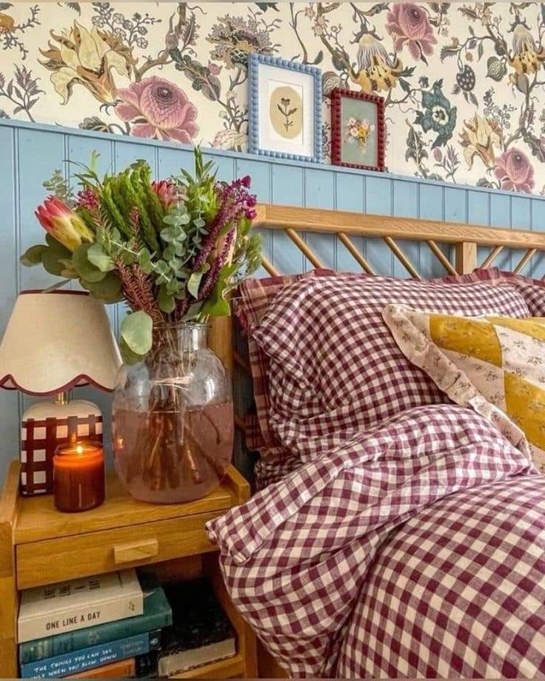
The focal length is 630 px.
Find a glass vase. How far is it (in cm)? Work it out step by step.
Pixel: (174, 418)
Endpoints: (165, 502), (183, 323)
Span in pixels = √((183 - 165)² + (502 - 323)²) = 180 px
True span ≈ 24.3 cm
Depth = focal length × true span / span in pixels = 630 × 24.3 / 180 = 85.0 cm
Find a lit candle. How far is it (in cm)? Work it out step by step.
Pixel: (78, 476)
Endpoints: (75, 511), (82, 442)
Span in pixels = √((82 - 75)² + (511 - 442)²) = 69 px
True span ≈ 9.0 cm
Depth = focal length × true span / span in pixels = 630 × 9.0 / 69 = 82.2 cm
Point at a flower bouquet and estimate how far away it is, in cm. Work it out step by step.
Pixel: (161, 297)
Endpoints: (137, 163), (187, 498)
Span in pixels = √((187 - 137)² + (498 - 163)²) = 339 px
True span ≈ 45.1 cm
Depth = focal length × true span / span in pixels = 630 × 45.1 / 339 = 83.8 cm
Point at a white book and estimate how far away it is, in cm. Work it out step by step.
Pixel: (79, 604)
Endpoints: (17, 622), (141, 589)
Span in pixels = √((141 - 17)² + (622 - 589)²) = 128 px
True span ≈ 16.6 cm
Depth = focal length × true span / span in pixels = 630 × 16.6 / 128 = 81.7 cm
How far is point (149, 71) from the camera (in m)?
1.15
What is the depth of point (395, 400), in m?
0.91
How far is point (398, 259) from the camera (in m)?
1.38
